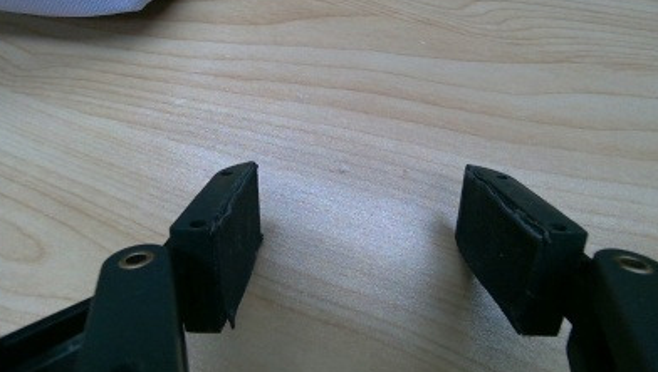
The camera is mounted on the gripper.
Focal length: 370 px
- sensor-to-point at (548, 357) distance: 0.092 m
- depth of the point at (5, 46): 0.143 m
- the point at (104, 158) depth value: 0.119 m
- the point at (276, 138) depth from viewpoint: 0.123 m
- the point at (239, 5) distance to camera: 0.156 m
